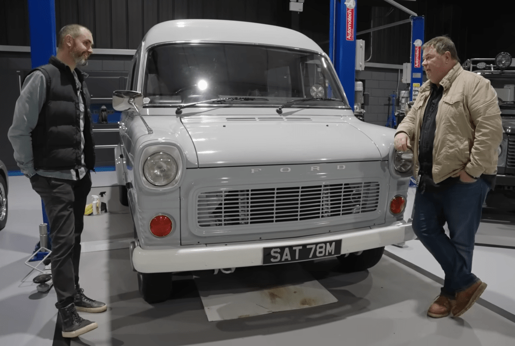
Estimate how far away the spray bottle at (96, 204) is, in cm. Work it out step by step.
Endpoints: (95, 195), (96, 214)
Physical span ≈ 27.0 cm
Span in the image = √((96 - 95)² + (214 - 195)²) = 19 px
Focal length ≈ 410 px
Depth = focal length · physical span / span in the image = 410 · 27.0 / 19 = 582.6 cm
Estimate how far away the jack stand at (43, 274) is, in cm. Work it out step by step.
Endpoints: (41, 246), (43, 293)
Physical span ≈ 38.4 cm
Span in the image = √((43 - 41)² + (293 - 246)²) = 47 px
Depth = focal length · physical span / span in the image = 410 · 38.4 / 47 = 335.0 cm
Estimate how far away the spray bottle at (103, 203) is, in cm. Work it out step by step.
Endpoints: (102, 191), (104, 213)
Physical span ≈ 30.7 cm
Span in the image = √((104 - 102)² + (213 - 191)²) = 22 px
Depth = focal length · physical span / span in the image = 410 · 30.7 / 22 = 572.1 cm
